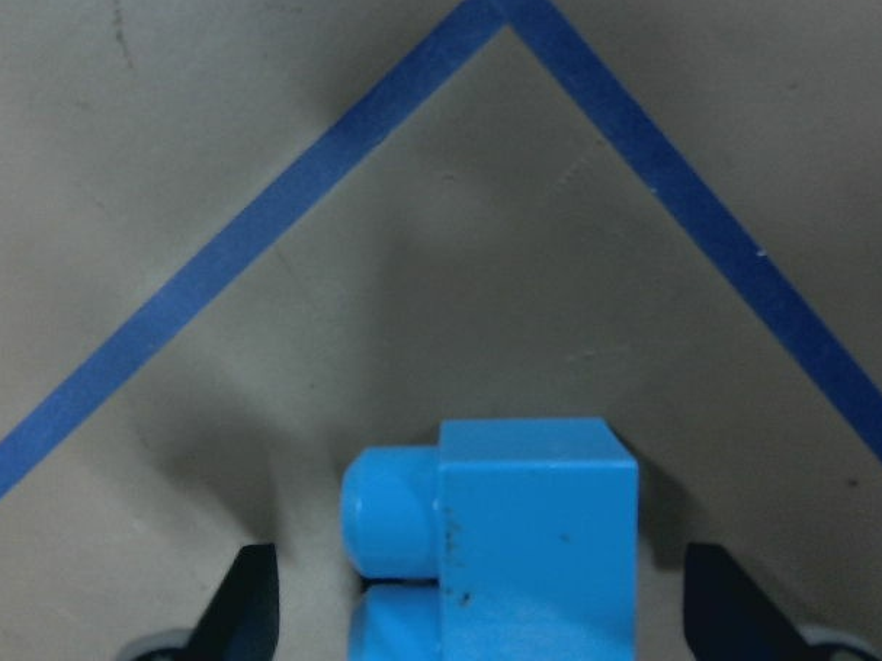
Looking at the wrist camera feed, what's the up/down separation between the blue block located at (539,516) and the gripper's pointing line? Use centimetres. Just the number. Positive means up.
2.4

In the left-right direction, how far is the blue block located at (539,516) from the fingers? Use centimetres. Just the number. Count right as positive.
0.7

